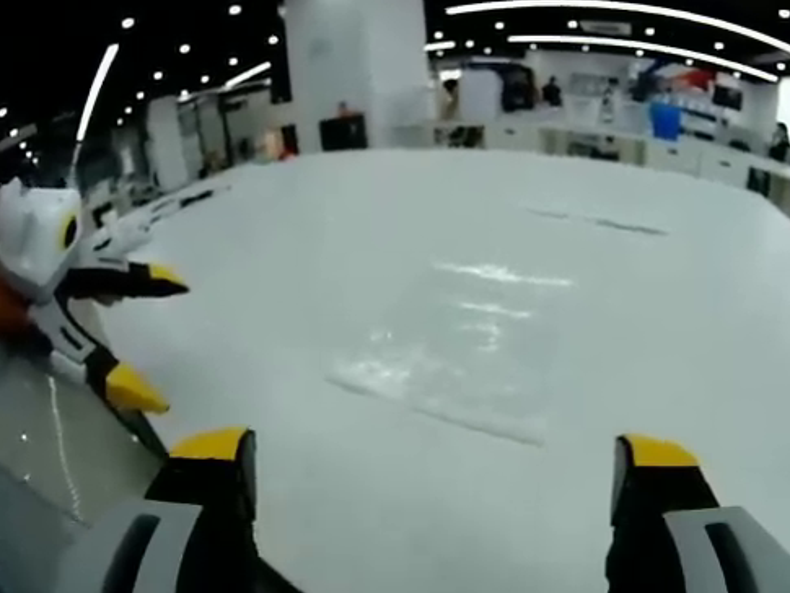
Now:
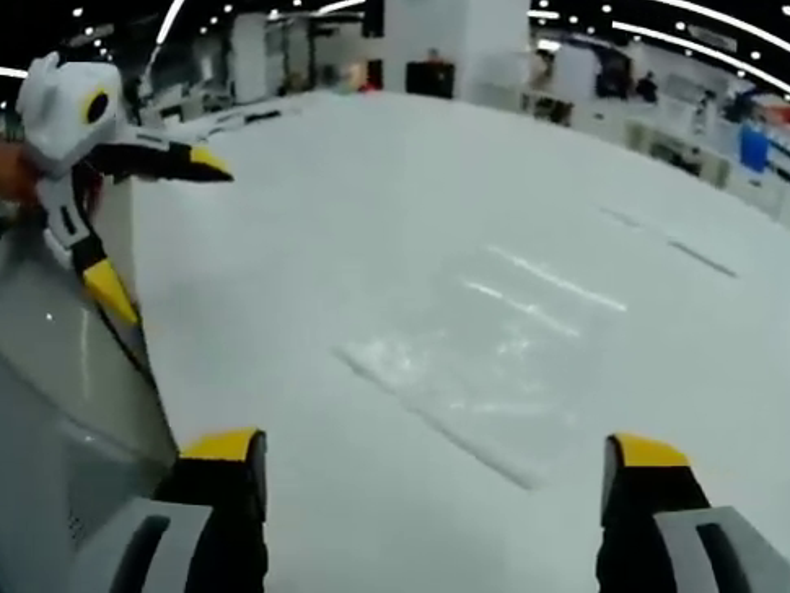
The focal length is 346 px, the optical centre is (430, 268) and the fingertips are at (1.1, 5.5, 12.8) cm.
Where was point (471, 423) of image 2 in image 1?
[461, 405]
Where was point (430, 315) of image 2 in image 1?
[399, 330]
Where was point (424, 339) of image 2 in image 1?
[400, 350]
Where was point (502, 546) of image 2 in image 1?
[513, 501]
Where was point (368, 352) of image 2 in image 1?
[354, 372]
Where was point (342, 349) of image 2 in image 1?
[330, 374]
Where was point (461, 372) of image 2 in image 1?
[440, 367]
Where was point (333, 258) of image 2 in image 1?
[299, 305]
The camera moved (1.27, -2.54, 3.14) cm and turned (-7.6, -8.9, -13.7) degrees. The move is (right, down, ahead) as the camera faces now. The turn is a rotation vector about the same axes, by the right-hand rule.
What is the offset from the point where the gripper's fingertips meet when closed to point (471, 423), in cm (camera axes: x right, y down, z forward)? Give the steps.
Match in image 1: (461, 405)
Lens distortion: small
Corrected for the turn = (461, 405) rotated by (7.6, 8.9, 13.7) degrees = (486, 366)
Shift in y = 366 - 423 = -57 px
Pixels from centre = 366 - 268 = 98 px
Depth = (focal length * move down - pixels from centre * move ahead) / shift = (346 * (-2.54) - 98 * 3.14) / (-57) = (-878.84 - 307.72) / (-57) = -1186.56 / (-57) = 20.8 cm
Right of the camera: about 2.7 cm
Down from the camera: about 10.1 cm
From the fingertips = (right, down, depth) - fingertips = (2.7, 10.1, 20.8) - (1.1, 5.5, 12.8) = (1.6, 4.6, 8.0) cm
Is that point where the fingertips would close? no
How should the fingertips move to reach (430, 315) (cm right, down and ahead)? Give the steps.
Match in image 1: (399, 330)
Lens distortion: small
Corrected for the turn = (399, 330) rotated by (7.6, 8.9, 13.7) degrees = (444, 281)
Shift in y = 281 - 315 = -34 px
Pixels from centre = 281 - 268 = 13 px
Depth = (focal length * move down - pixels from centre * move ahead) / shift = (346 * (-2.54) - 13 * 3.14) / (-34) = (-878.84 - 40.82) / (-34) = -919.66 / (-34) = 27.0 cm
Right of the camera = (x - centre x) * depth / focal length = (430 - 430) * 27.0 / 346 = 0.0 cm
Down from the camera = (y - centre y) * depth / focal length = (315 - 268) * 27.0 / 346 = 3.7 cm
From the fingertips = (right, down, depth) - fingertips = (0.0, 3.7, 27.0) - (1.1, 5.5, 12.8) = (-1.1, -1.8, 14.2) cm
Is that point where the fingertips would close? no
